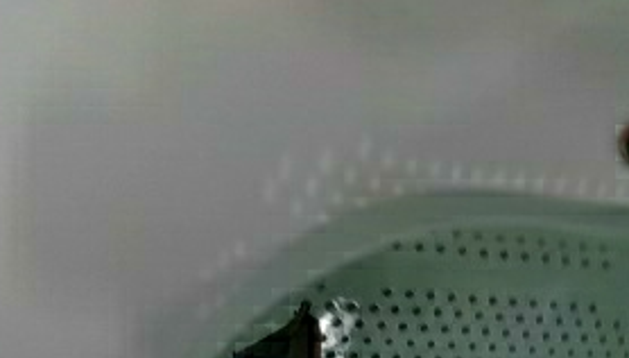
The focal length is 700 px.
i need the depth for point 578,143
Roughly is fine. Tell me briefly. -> The z-distance from the camera to point 578,143 is 230 mm.
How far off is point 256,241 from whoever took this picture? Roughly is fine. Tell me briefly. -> The camera is separated from point 256,241 by 233 mm.
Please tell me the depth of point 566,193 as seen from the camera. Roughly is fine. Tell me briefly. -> The scene depth at point 566,193 is 229 mm.
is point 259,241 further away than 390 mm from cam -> Nope.
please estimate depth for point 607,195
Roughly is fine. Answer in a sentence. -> Relative to the camera, point 607,195 sits at a depth of 226 mm.
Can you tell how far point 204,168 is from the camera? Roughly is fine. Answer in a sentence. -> The estimated depth of point 204,168 from the camera is 231 mm.
